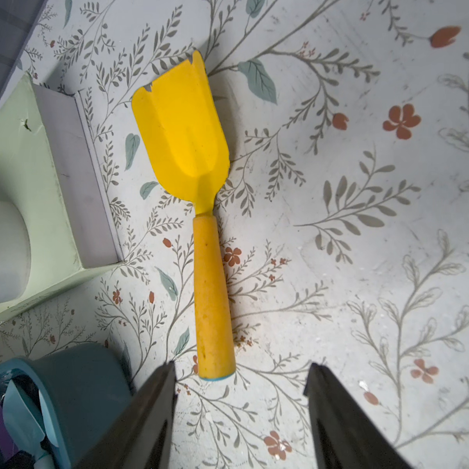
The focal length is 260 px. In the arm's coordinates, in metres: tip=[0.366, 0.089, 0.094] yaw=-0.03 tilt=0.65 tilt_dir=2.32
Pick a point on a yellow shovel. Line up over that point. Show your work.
Yellow shovel: pixel (174, 111)
Where the gripper would land: (307, 313)
Offset right in the picture: about -0.095 m
Offset up in the picture: about 0.130 m
Picture right, in the arm's axes = (cos(yaw), sin(yaw)) = (cos(-0.03), sin(-0.03)) = (1.000, -0.030)
Picture up, in the arm's axes = (-sin(yaw), cos(yaw)) = (0.030, 1.000)
Move = offset right * picture right + offset up * picture up = -0.095 * (1.000, -0.030) + 0.130 * (0.030, 1.000) = (-0.091, 0.133) m
Target = tip + move = (0.366, 0.089) + (-0.091, 0.133) = (0.275, 0.222) m
Distance to move = sqrt((-0.091)^2 + 0.133^2) = 0.161 m
Lined up already (within 0.02 m)? 0.161 >= 0.02, so no
